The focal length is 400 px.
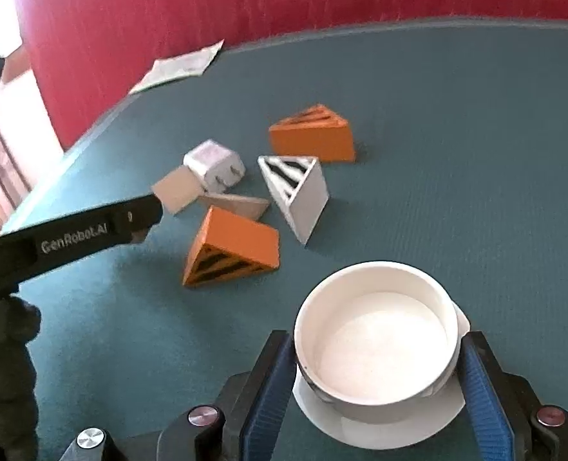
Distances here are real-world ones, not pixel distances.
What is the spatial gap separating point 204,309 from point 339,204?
0.326ft

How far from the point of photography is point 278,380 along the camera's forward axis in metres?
0.100

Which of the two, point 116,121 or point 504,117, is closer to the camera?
point 504,117

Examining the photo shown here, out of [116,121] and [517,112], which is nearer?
[517,112]

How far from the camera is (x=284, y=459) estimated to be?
139mm

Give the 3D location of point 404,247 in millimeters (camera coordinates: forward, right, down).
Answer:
(195, 61, 9)

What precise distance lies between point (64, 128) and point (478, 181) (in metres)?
0.968

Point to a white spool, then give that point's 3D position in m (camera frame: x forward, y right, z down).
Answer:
(377,346), at (0.118, 0.028, 0.036)

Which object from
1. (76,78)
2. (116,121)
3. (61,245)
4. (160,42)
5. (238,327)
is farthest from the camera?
(76,78)

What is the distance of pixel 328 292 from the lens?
0.428ft

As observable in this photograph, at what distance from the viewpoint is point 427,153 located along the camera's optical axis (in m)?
0.247

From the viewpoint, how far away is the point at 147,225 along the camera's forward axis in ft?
0.744

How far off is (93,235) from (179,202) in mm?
126

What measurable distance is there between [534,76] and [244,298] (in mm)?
308

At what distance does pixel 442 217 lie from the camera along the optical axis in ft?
0.661

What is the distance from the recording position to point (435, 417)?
105 mm

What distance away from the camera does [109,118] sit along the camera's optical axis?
0.530 m

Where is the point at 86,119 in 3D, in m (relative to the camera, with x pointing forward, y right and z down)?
(0.819, -0.468, -0.250)
